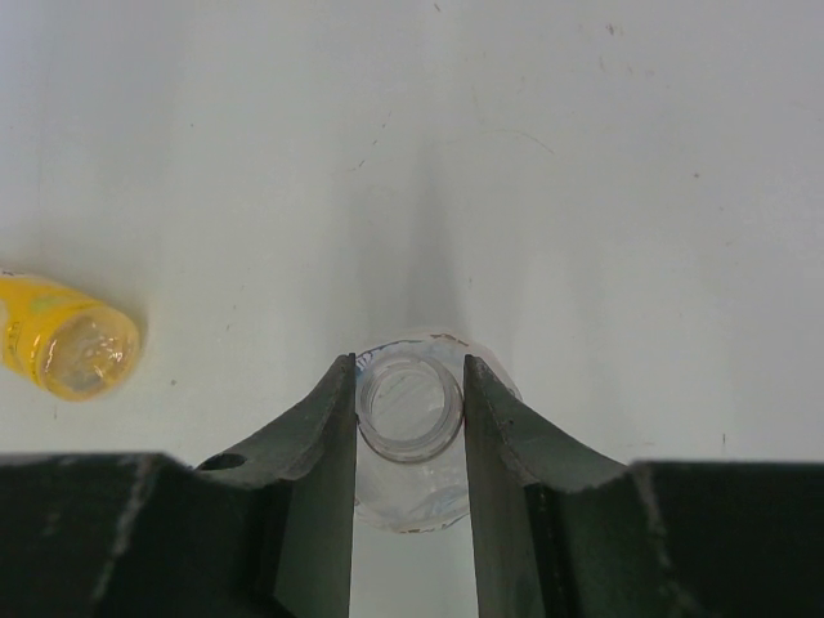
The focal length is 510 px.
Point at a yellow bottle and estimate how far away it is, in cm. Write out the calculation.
Pixel: (75, 346)
Opposite edges: (38, 384), (77, 293)
Span in the image = sqrt((77 - 38)^2 + (384 - 293)^2) = 99 px
Real span ≈ 6.5 cm
Distance from the camera = focal length * real span / span in the image = 510 * 6.5 / 99 = 33.5 cm
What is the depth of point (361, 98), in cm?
39.1
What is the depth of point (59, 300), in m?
0.335
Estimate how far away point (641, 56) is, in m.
0.350
